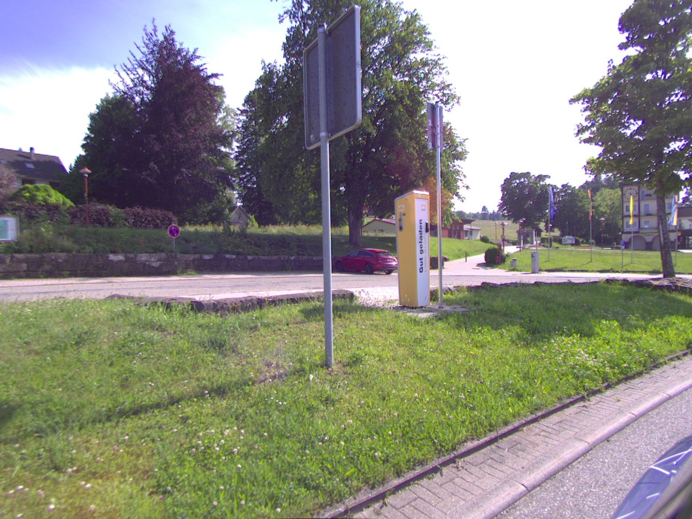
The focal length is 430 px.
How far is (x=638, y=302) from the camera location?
374 inches

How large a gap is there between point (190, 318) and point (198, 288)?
843 centimetres

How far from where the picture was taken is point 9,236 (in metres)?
15.0

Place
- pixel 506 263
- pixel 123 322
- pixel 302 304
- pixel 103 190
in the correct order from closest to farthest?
pixel 123 322 → pixel 302 304 → pixel 506 263 → pixel 103 190

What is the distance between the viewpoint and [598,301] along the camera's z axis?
8.81 metres

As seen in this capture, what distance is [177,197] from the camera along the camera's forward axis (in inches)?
2018

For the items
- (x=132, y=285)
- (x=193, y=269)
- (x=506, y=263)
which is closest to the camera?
(x=132, y=285)

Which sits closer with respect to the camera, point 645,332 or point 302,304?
point 302,304

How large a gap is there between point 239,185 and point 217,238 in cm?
5497

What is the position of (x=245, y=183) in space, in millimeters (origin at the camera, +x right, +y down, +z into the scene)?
(-18601, -13440, 77506)

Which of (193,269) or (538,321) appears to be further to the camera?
(193,269)

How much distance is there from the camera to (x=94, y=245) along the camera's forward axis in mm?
17787

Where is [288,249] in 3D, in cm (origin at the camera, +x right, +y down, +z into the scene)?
(-380, -61, 2781)

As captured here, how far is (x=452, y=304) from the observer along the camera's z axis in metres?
7.43

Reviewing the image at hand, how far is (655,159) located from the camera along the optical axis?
13.9 metres

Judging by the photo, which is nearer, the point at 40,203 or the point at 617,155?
the point at 617,155

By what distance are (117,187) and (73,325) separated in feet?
157

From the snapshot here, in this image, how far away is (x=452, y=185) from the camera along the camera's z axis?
111 ft

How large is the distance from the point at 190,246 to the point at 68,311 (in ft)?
61.6

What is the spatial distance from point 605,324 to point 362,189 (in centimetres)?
2506

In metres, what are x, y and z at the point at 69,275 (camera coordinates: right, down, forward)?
(-10.67, 0.61, 15.94)

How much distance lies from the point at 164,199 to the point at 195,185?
13.8 ft

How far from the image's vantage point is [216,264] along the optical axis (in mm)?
23163
